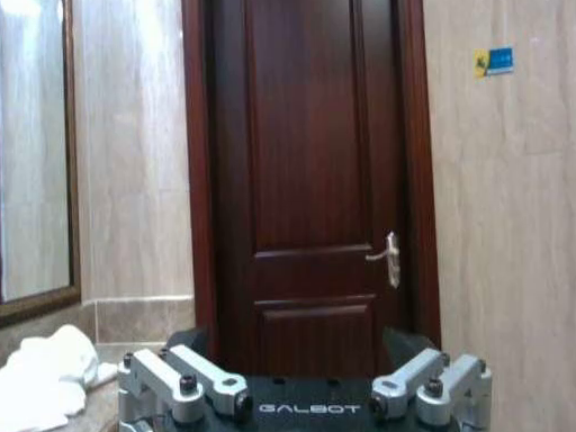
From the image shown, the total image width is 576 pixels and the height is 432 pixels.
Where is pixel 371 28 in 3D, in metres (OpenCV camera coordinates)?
(0.303, -0.509, 1.333)

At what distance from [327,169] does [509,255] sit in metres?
0.624

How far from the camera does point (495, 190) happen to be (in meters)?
1.196

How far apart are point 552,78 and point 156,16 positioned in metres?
1.342

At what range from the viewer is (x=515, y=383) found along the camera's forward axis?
1.181 m

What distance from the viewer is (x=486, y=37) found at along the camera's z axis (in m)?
1.210

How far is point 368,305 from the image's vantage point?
1323mm

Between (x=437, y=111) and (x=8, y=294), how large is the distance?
5.087ft

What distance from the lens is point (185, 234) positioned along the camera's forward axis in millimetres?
1281

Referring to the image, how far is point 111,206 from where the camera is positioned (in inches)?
51.35

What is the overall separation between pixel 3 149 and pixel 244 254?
3.046 feet

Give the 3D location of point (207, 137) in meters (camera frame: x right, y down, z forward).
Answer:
(-0.278, -0.205, 1.270)

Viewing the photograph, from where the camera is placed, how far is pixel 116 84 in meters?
1.323

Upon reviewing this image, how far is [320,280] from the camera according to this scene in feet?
4.399

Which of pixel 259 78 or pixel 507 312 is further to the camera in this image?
pixel 259 78

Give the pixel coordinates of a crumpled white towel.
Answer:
[33,385]

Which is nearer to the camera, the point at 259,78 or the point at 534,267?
the point at 534,267
